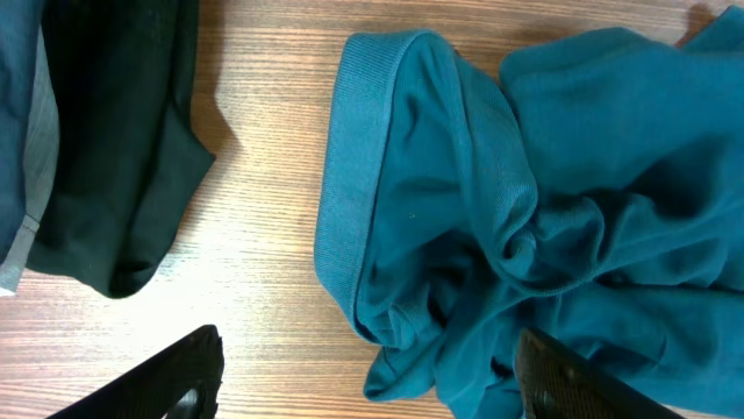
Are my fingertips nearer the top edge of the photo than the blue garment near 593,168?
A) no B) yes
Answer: A) no
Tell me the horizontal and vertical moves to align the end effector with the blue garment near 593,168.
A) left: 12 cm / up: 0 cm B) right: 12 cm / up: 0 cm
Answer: B) right: 12 cm / up: 0 cm
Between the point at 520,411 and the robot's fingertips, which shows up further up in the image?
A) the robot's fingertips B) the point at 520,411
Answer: A) the robot's fingertips
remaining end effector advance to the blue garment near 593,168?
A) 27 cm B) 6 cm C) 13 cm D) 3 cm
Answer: C) 13 cm
